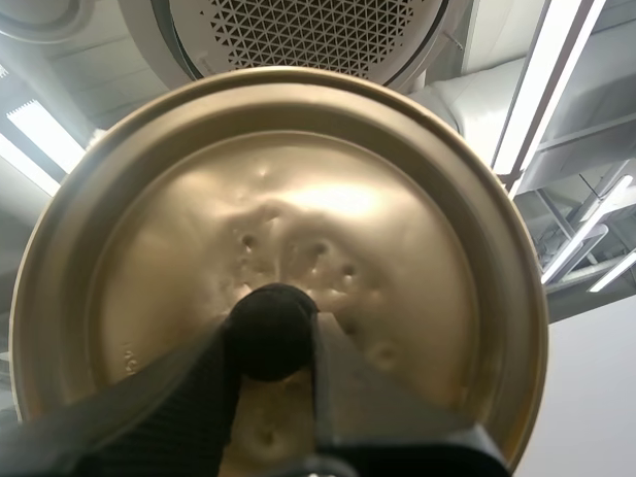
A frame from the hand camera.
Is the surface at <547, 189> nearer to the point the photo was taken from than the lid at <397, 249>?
Nope.
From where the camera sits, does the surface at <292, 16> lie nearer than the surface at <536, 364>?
Nope.
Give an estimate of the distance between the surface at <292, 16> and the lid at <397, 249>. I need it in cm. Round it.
About 113cm.
